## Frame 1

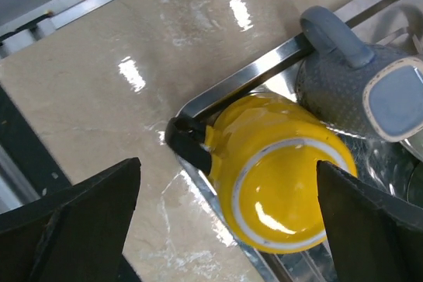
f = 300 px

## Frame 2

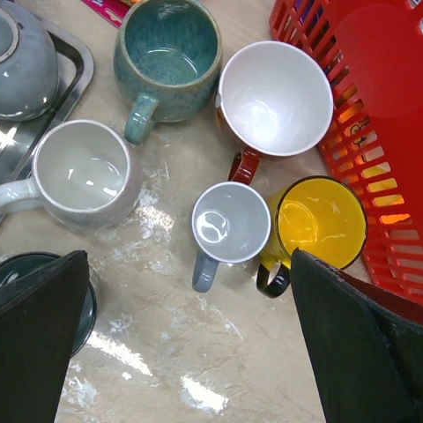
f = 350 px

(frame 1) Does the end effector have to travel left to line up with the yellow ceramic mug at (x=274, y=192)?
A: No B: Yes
A

